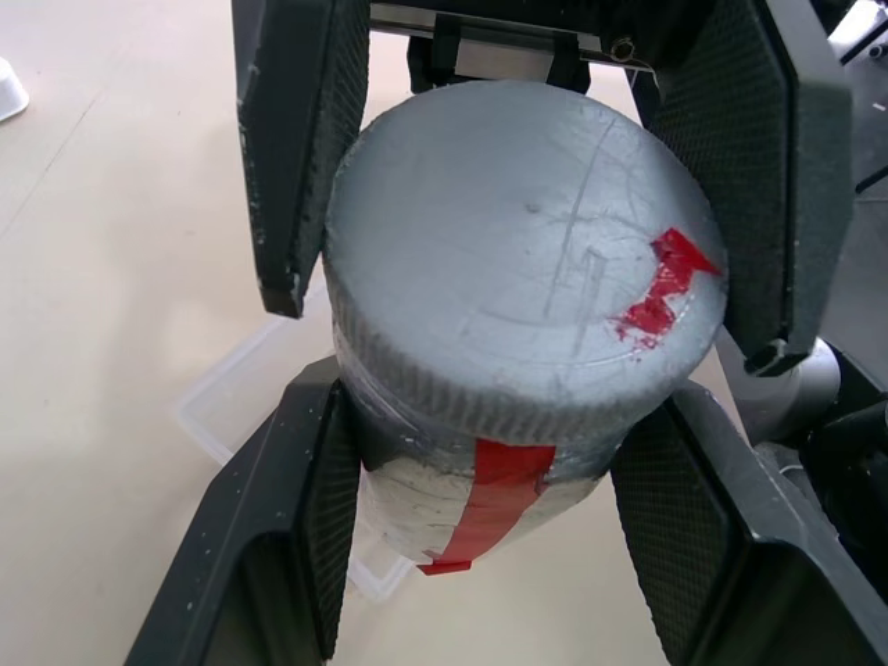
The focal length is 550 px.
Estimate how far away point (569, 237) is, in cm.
6.1
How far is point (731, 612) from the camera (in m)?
0.061
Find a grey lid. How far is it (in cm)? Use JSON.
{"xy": [501, 208], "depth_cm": 6.1}
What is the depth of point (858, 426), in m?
0.320
